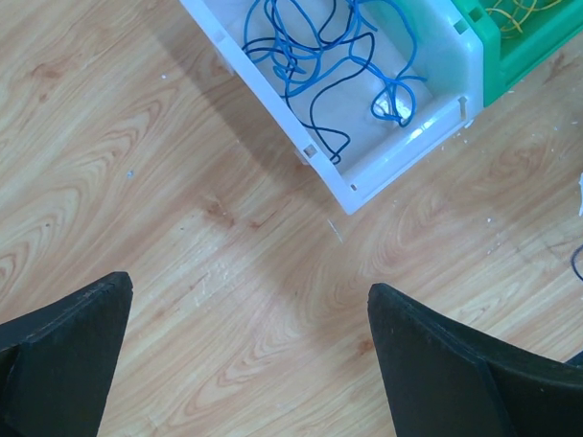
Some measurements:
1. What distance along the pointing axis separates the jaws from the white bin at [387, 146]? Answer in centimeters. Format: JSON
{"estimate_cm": 15.5}
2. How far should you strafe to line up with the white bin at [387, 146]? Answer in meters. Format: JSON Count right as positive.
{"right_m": 0.095}
